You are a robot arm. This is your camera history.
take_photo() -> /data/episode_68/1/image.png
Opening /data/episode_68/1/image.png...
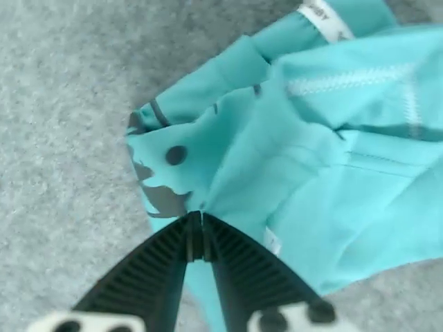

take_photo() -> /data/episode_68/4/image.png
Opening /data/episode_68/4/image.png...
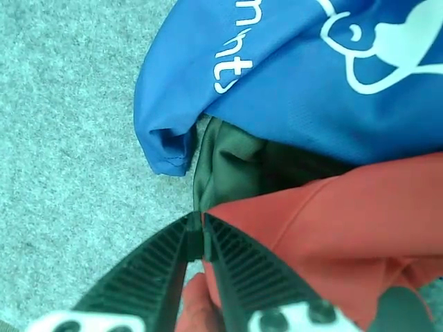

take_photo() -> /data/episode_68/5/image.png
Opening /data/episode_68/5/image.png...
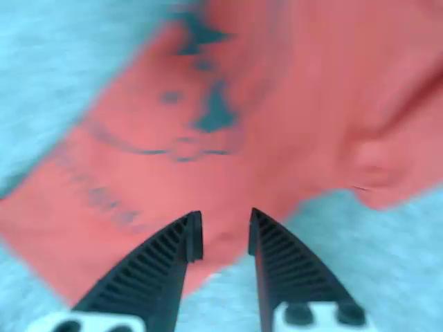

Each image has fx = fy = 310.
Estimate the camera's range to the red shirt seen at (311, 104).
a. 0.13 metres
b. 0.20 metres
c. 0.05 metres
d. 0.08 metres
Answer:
b
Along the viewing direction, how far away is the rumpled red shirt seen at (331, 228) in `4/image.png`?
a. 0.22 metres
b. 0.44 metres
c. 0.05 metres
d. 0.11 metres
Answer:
d
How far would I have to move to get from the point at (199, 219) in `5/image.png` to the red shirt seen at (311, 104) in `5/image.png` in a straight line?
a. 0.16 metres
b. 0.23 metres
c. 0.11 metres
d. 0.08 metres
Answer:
c
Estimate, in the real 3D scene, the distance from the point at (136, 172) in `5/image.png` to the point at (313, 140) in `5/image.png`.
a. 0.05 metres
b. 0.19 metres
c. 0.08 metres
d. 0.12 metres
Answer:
d
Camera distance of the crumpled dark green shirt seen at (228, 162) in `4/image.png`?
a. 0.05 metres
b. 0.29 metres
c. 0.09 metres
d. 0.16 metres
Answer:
d
